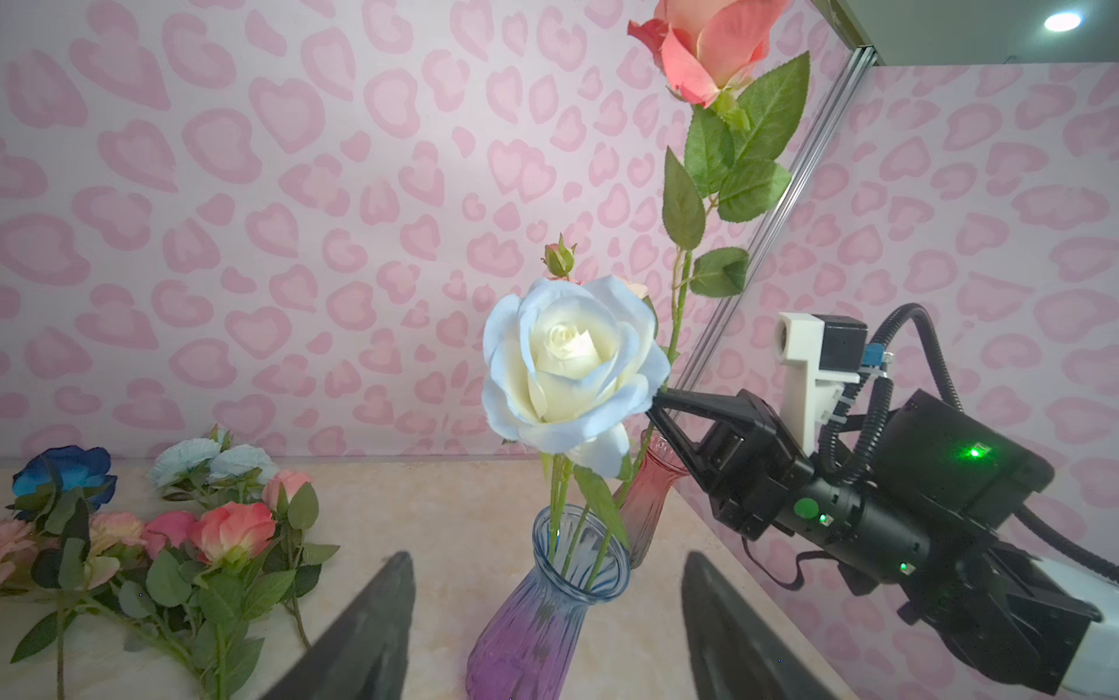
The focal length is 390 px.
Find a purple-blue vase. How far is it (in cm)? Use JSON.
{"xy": [522, 652], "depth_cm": 39.3}
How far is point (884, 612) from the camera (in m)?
0.674
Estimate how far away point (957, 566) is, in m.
0.247
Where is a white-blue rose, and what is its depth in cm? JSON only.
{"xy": [604, 363], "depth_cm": 15.8}
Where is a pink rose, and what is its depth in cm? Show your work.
Pixel: (231, 535)
Opposite edges: (221, 507), (248, 560)
Apparent size = √((248 − 221)² + (560 − 507)²) = 59 px
Real size ≈ 6.1 cm
Distance from the camera = focal length × real size / apparent size = 390 × 6.1 / 59 = 40.3 cm
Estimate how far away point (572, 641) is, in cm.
39.8
